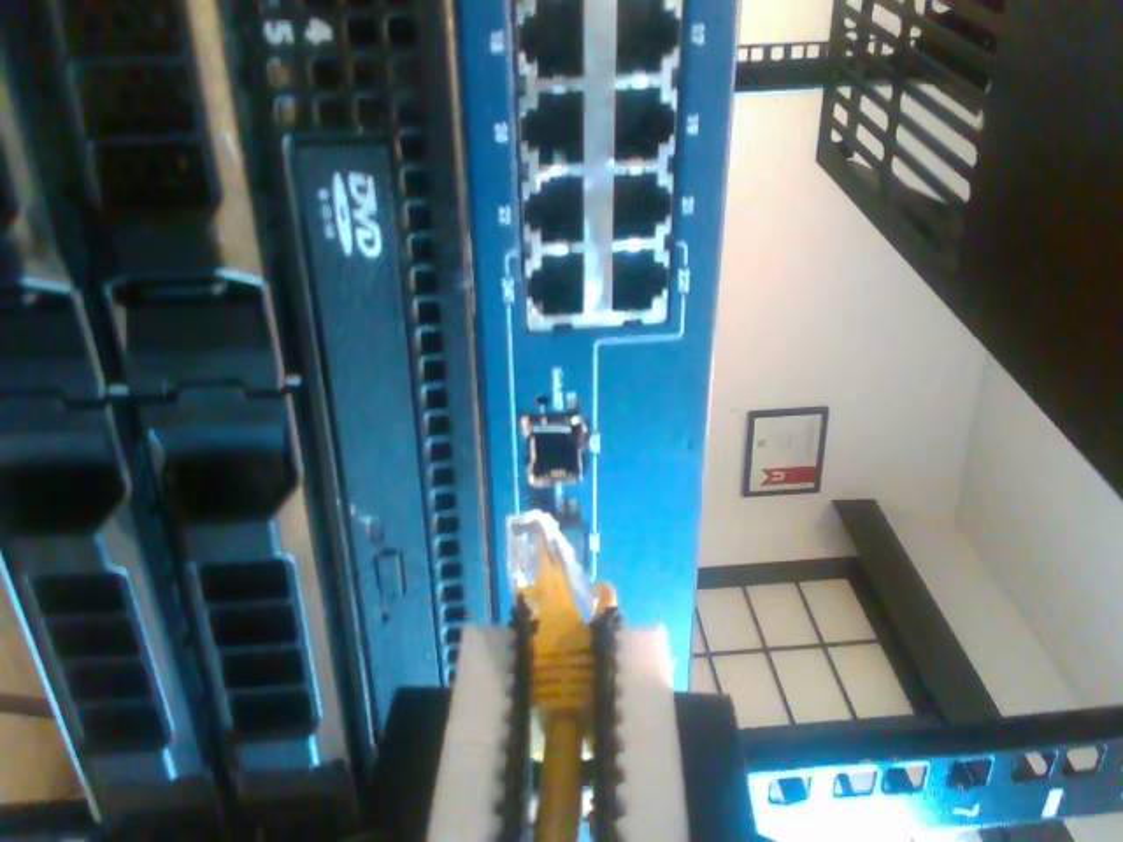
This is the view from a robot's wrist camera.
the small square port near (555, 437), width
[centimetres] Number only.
1.1
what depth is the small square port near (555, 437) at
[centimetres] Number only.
20.6
